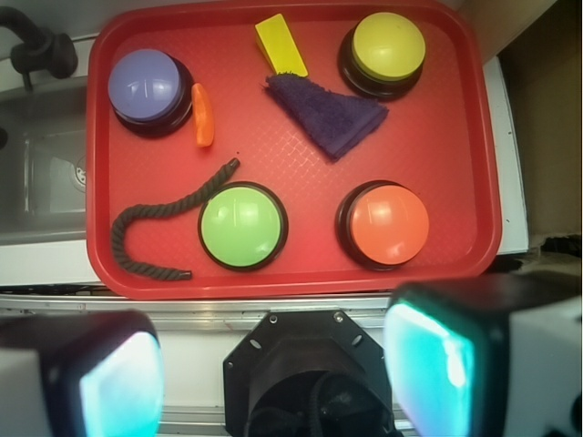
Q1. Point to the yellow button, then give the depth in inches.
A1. (388, 47), 10.9 inches

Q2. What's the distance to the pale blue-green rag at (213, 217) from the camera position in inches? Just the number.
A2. not found

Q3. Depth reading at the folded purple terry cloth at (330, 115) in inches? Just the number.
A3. 11.3

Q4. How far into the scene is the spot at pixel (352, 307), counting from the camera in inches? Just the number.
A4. 11.7

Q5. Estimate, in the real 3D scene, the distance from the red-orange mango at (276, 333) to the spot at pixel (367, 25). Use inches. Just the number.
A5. red-orange mango not found

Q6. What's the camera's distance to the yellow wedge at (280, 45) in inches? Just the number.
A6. 11.6

